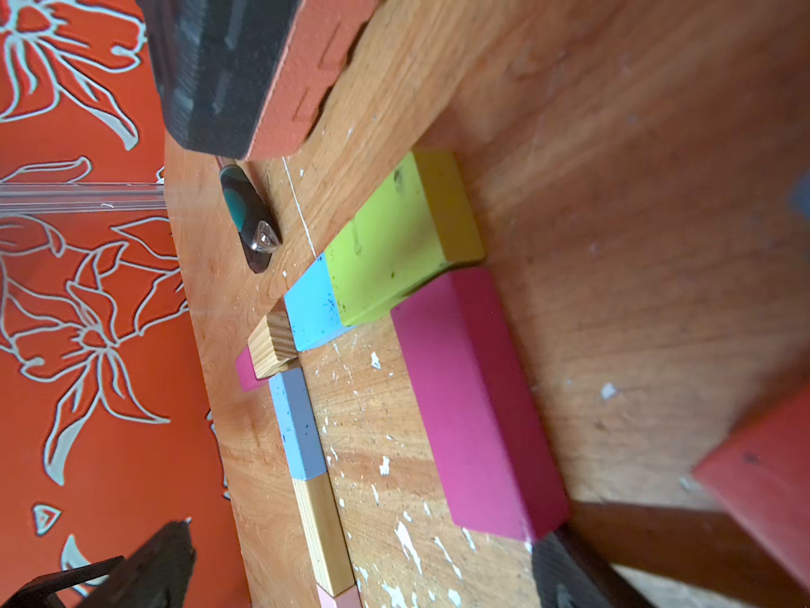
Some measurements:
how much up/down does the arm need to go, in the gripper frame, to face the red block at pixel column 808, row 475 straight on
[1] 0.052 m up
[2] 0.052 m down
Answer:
[1] 0.052 m up
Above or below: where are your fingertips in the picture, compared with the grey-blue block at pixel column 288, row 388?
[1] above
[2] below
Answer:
[2] below
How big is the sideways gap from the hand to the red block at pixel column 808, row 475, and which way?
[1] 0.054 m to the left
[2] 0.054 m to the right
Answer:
[2] 0.054 m to the right
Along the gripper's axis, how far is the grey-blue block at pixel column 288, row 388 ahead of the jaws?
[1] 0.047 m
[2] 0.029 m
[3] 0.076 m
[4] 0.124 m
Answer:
[4] 0.124 m
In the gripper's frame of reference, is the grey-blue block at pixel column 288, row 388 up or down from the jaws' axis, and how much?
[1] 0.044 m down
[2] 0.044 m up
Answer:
[1] 0.044 m down
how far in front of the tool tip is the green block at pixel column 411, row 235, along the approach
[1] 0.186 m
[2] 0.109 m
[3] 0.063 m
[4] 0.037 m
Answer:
[4] 0.037 m
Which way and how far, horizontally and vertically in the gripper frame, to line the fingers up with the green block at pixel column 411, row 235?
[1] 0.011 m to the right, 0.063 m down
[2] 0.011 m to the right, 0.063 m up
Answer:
[2] 0.011 m to the right, 0.063 m up
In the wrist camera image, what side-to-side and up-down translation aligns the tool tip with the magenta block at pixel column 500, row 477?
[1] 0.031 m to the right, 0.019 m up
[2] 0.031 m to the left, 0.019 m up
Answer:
[1] 0.031 m to the right, 0.019 m up
